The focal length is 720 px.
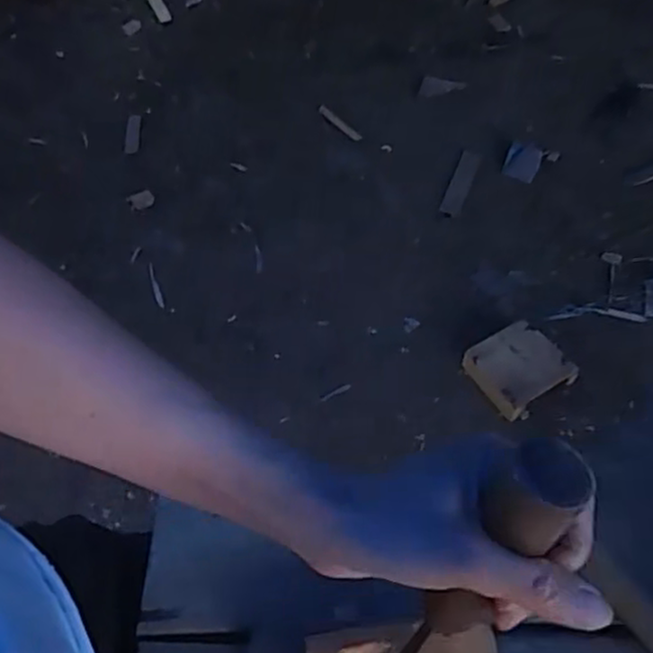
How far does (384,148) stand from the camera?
1.767 meters

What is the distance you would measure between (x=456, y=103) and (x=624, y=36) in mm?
552

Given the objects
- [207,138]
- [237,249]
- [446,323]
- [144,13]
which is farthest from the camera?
[144,13]

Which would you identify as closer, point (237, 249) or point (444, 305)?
point (444, 305)

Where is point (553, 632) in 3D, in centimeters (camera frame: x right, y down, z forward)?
(16.1, 21.6, 51.9)

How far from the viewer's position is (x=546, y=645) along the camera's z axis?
51.2cm

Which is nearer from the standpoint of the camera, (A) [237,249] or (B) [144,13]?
(A) [237,249]

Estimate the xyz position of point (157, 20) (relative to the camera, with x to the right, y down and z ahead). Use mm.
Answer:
(-515, -934, 2137)

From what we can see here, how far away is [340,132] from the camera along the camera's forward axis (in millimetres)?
1805

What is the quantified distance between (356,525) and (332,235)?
1.366 m

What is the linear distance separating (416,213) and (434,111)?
1.181 ft

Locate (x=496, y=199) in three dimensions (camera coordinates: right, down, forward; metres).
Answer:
(0.398, -0.299, 1.671)

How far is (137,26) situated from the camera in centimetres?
210.3

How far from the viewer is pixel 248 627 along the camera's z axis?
533 millimetres

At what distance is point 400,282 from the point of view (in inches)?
60.26

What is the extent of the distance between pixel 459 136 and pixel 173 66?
83.8 cm

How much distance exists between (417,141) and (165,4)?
990mm

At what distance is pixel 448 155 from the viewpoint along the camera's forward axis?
1.755m

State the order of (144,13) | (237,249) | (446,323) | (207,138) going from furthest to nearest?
(144,13) > (207,138) > (237,249) > (446,323)

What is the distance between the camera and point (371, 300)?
1.522 meters

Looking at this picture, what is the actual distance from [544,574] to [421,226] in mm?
1390

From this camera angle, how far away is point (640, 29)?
1.989m
